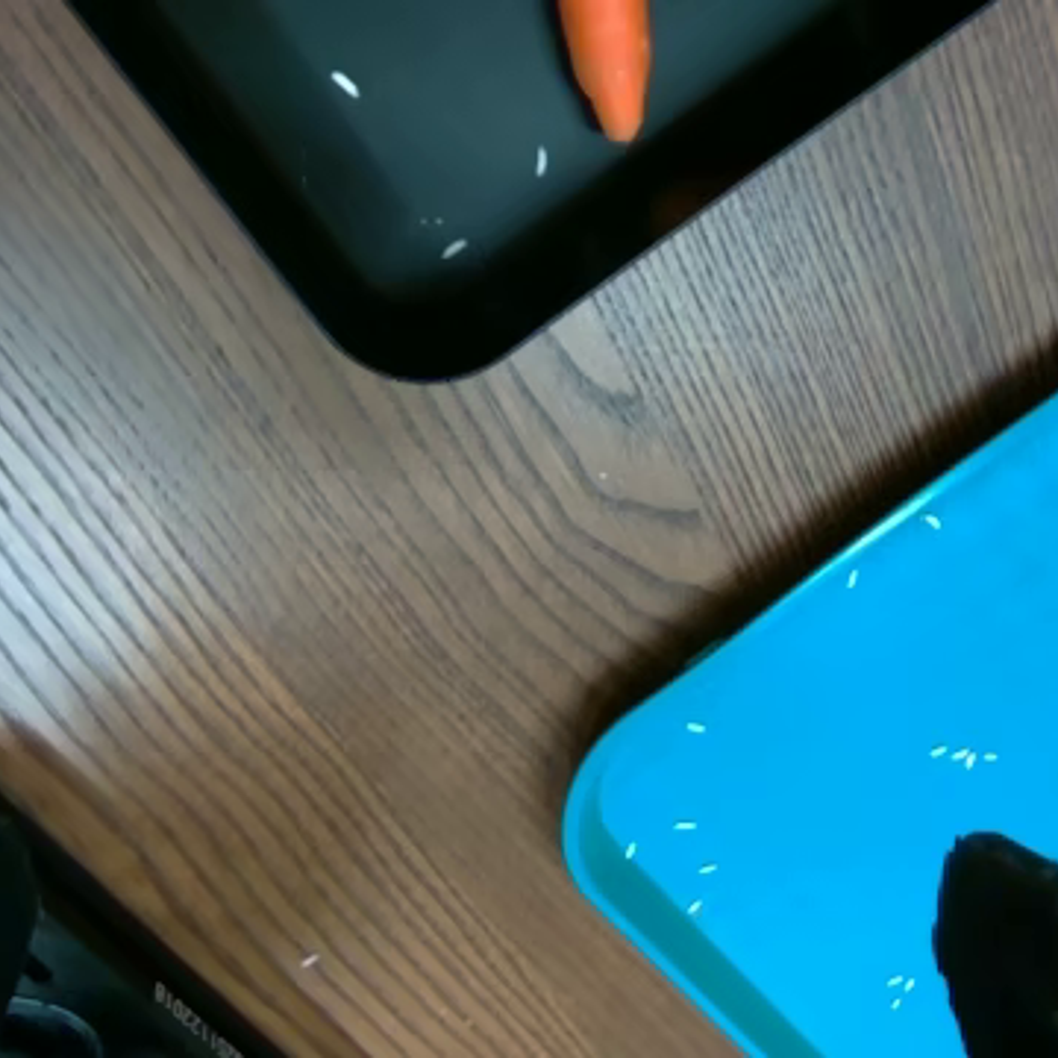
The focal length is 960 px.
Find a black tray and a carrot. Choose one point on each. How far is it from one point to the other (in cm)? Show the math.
Black tray: pixel (371, 177), depth ≈ 20.9 cm
Carrot: pixel (612, 72), depth ≈ 19.4 cm
Offset in the image plane ≈ 5.3 cm
Depth offset = 20.9 - 19.4 = 1.5 cm
Straight-line distance = √(offset in the image plane² + depth offset²) = √(5.3² + 1.5²) = 5.5 cm
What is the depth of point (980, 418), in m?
0.259
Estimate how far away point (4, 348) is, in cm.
21.6
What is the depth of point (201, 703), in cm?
26.0
